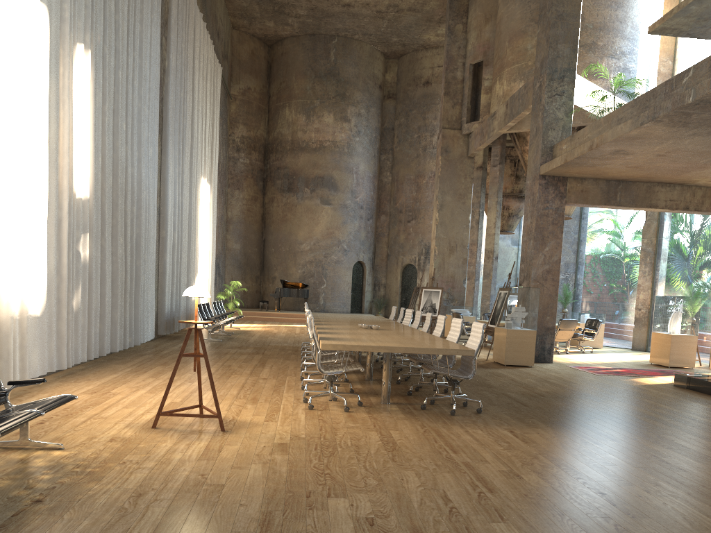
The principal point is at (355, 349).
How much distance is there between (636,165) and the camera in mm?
11165

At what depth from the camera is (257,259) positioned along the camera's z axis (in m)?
26.7

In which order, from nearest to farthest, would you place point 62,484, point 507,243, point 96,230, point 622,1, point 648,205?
point 62,484 → point 96,230 → point 648,205 → point 622,1 → point 507,243

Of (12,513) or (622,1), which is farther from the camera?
(622,1)

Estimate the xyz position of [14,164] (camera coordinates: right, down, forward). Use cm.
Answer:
(-357, -193, 638)

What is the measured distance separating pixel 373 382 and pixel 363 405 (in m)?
1.90

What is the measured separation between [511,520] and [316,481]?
131cm

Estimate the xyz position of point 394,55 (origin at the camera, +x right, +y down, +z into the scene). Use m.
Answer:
(1.67, -12.74, 26.52)

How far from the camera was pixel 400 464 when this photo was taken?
4.68m

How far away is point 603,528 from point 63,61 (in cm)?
807

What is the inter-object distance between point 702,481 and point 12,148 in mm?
7132

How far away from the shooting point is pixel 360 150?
25656mm

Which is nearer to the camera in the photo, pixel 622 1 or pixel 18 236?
pixel 18 236

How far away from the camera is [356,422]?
6112 mm

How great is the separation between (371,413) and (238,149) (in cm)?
2130

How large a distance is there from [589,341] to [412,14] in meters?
14.3

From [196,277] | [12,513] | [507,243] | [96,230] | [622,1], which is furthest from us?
[507,243]

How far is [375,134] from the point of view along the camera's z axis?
86.3 ft

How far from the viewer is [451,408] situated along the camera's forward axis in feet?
23.4

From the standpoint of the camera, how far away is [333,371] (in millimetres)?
6593

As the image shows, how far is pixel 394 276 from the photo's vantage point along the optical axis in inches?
1069

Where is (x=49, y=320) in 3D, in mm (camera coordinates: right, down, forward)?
(-3833, -351, 7648)

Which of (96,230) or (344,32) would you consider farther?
(344,32)
